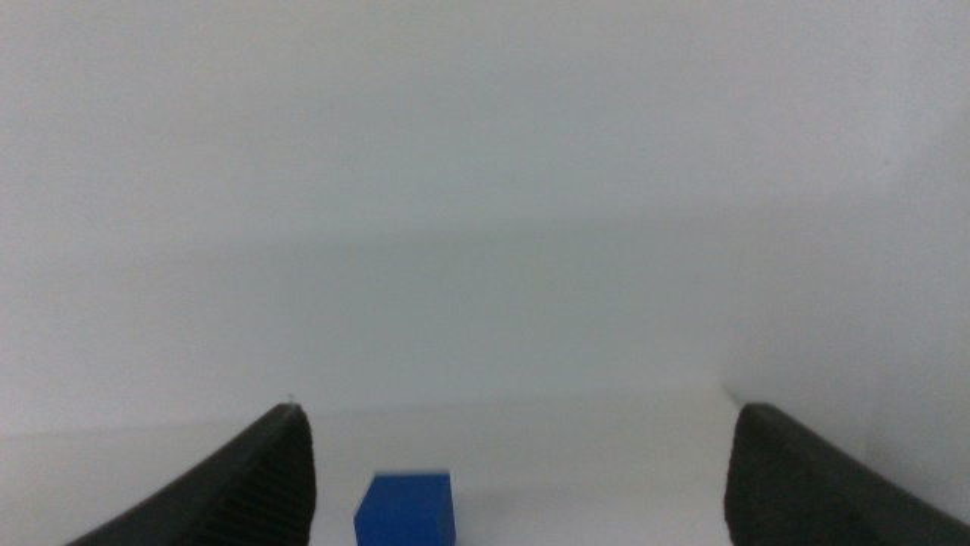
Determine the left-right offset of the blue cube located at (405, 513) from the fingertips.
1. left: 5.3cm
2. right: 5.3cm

1

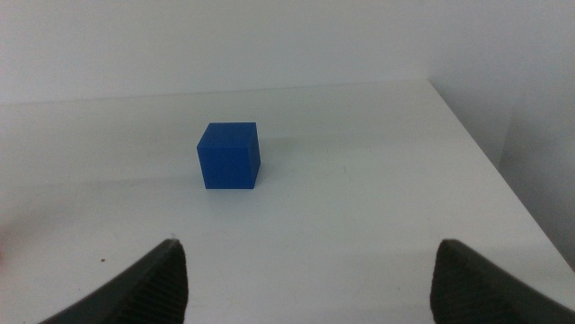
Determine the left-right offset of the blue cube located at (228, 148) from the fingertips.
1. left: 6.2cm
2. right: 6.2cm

1

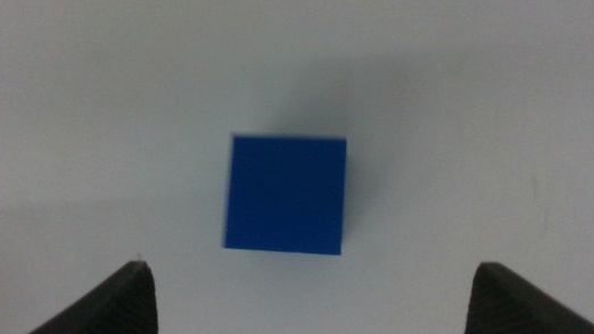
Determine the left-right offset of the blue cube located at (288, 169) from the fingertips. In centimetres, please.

left: 0.3cm

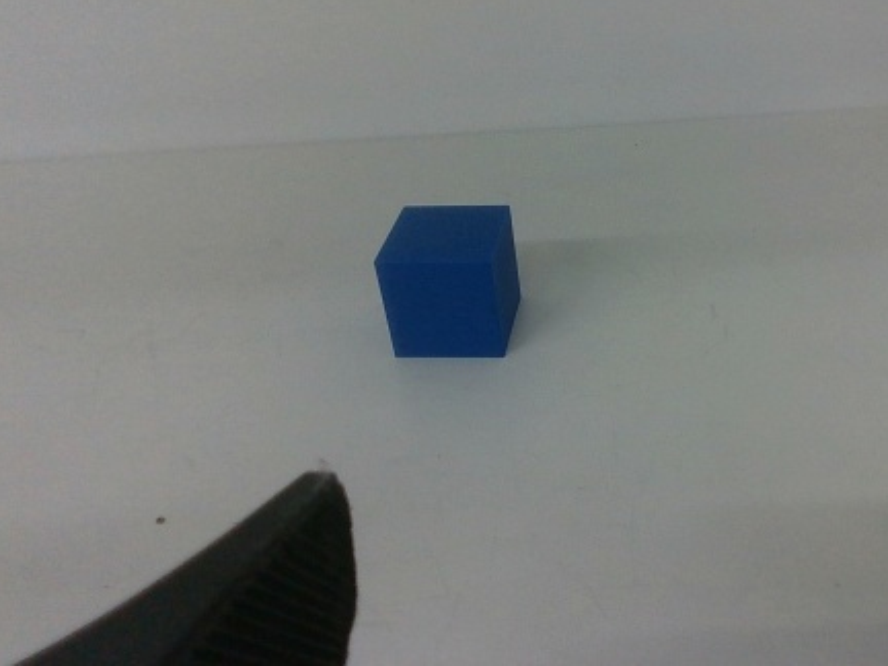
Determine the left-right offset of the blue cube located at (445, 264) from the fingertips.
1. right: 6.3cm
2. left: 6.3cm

2

